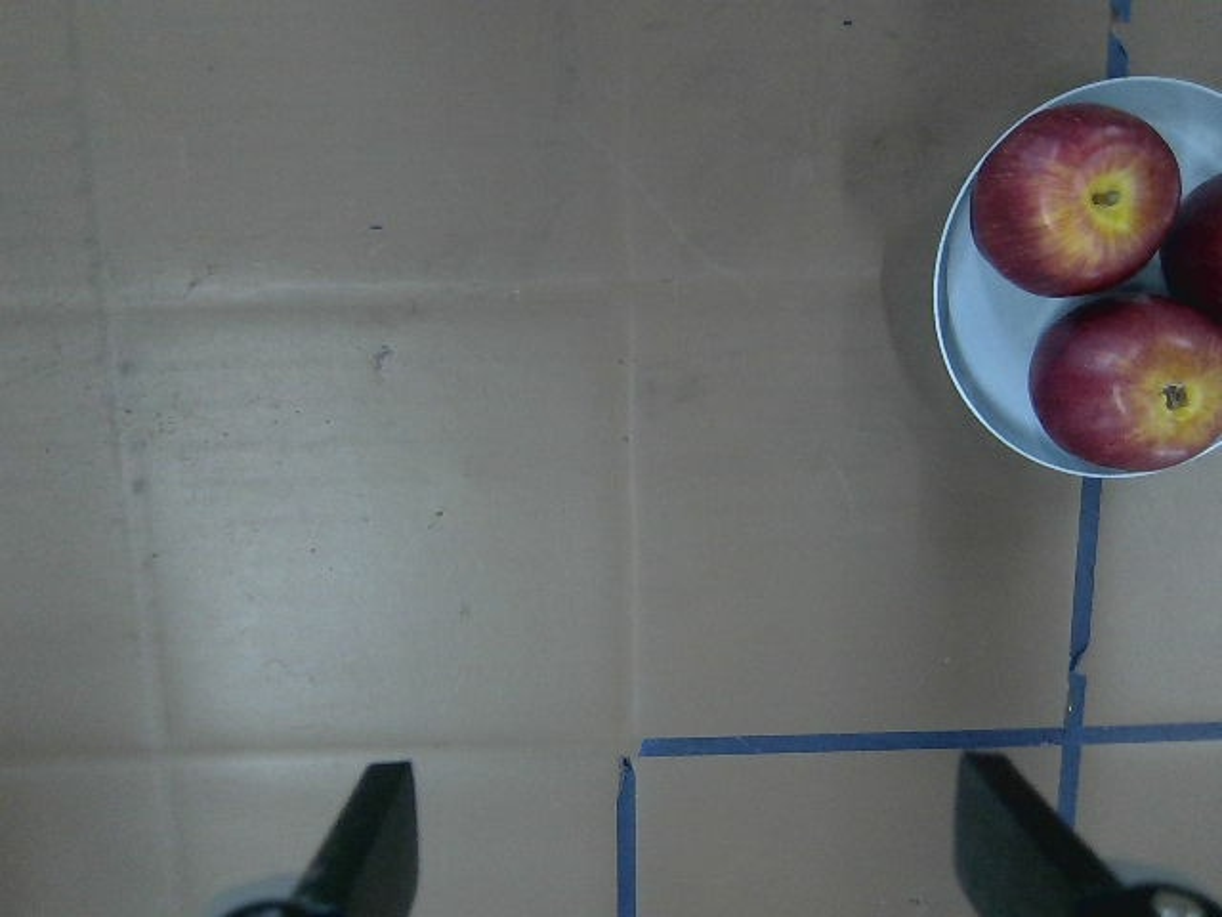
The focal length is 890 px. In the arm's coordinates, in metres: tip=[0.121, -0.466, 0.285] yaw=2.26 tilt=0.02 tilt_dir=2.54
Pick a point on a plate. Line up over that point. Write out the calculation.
Plate: at (990, 323)
Where the gripper would land: (634, 520)
Gap right in the image ≈ 0.171 m
Gap up in the image ≈ 0.094 m
Image right, in the arm's axes = (cos(yaw), sin(yaw)) = (cos(2.26), sin(2.26)) = (-0.636, 0.772)
Image up, in the arm's axes = (-sin(yaw), cos(yaw)) = (-0.772, -0.636)
Move = gap right × image right + gap up × image up = 0.171 × (-0.636, 0.772) + 0.094 × (-0.772, -0.636) = (-0.181, 0.072) m
Target = tip + move = (0.121, -0.466) + (-0.181, 0.072) = (-0.060, -0.394) m
Distance to move = √((-0.181)² + 0.072²) = 0.195 m
Lined up to begin with (within 0.02 m)? 0.195 ≥ 0.02, so no
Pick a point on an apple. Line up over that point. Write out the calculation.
Apple: at (1075, 195)
Where the gripper would land: (634, 520)
Gap right in the image ≈ 0.177 m
Gap up in the image ≈ 0.141 m
Image right, in the arm's axes = (cos(yaw), sin(yaw)) = (cos(2.26), sin(2.26)) = (-0.636, 0.772)
Image up, in the arm's axes = (-sin(yaw), cos(yaw)) = (-0.772, -0.636)
Move = gap right × image right + gap up × image up = 0.177 × (-0.636, 0.772) + 0.141 × (-0.772, -0.636) = (-0.221, 0.047) m
Target = tip + move = (0.121, -0.466) + (-0.221, 0.047) = (-0.100, -0.419) m
Distance to move = √((-0.221)² + 0.047²) = 0.226 m
Lined up to begin with (within 0.02 m)? 0.226 ≥ 0.02, so no
